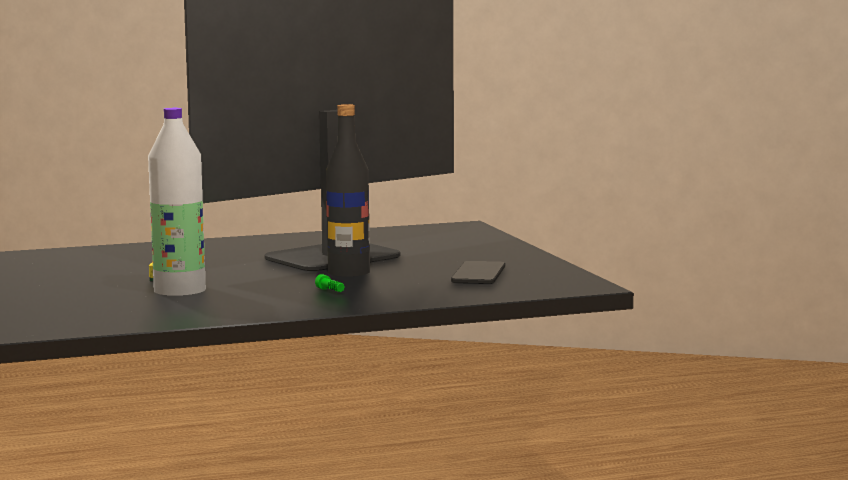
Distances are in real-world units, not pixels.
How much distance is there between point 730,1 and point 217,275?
2565mm

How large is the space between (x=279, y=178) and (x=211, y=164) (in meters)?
0.146

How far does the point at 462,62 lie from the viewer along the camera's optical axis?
4.942 m

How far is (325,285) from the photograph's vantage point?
2516 mm

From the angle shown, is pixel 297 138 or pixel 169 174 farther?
pixel 297 138

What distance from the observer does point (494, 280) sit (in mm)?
2572

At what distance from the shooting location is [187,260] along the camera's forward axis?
8.180ft

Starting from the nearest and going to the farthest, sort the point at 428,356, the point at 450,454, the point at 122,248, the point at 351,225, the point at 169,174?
the point at 169,174, the point at 351,225, the point at 122,248, the point at 450,454, the point at 428,356

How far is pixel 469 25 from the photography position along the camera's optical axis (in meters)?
4.913

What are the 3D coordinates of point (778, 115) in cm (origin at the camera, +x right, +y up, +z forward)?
(112.6, 39.6, 471.2)

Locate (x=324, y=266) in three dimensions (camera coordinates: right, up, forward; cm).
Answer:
(-18.1, -4.8, 269.5)

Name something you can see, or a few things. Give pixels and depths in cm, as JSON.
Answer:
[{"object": "phone", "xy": [478, 272], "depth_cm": 262.3}, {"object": "monitor", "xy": [295, 90], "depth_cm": 270.0}]

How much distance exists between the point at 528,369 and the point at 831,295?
1.004 metres

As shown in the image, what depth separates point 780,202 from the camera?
4.760 meters

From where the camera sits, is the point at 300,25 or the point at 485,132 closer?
the point at 300,25

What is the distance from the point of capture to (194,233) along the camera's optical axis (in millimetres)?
2495

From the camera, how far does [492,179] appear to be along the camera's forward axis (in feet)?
16.365

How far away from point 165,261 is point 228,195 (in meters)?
0.209
